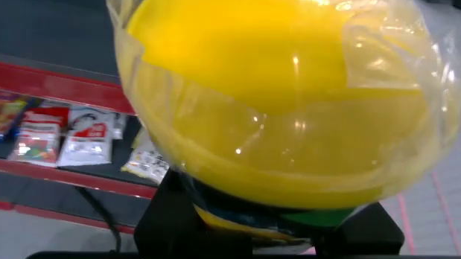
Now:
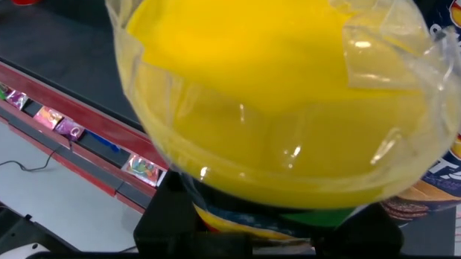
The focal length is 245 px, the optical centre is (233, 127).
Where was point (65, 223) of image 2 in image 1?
out of view
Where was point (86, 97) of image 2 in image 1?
out of view
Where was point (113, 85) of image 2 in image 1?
out of view
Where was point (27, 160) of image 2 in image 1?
out of view
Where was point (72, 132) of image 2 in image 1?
out of view
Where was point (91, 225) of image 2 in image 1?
out of view
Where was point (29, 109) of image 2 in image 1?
out of view
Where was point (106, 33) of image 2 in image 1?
out of view
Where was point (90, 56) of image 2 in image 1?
out of view
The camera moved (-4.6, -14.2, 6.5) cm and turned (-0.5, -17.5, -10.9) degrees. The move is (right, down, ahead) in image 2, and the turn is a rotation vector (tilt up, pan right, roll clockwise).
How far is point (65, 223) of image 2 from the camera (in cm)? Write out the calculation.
In image 1: out of view, so can't triangulate
Estimated depth ≈ 109.9 cm
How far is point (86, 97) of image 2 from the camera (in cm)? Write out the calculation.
In image 1: out of view, so can't triangulate
Estimated depth ≈ 36.0 cm
